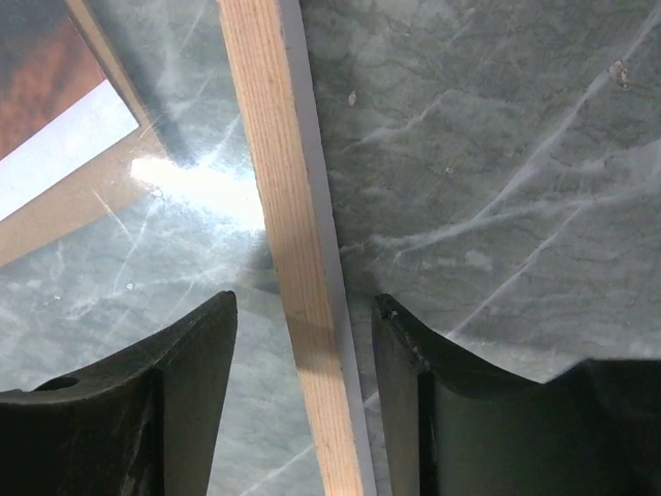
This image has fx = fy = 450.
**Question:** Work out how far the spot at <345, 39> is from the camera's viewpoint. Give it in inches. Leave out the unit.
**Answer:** 4.8

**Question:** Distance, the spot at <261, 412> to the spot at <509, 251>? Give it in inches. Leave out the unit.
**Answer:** 4.6

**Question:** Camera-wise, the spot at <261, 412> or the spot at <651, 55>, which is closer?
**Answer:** spot at <651, 55>

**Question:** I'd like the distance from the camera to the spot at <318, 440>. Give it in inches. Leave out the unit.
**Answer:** 6.2

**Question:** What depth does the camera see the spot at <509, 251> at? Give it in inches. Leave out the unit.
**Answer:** 5.4

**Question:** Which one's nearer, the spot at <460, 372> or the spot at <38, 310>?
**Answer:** spot at <460, 372>

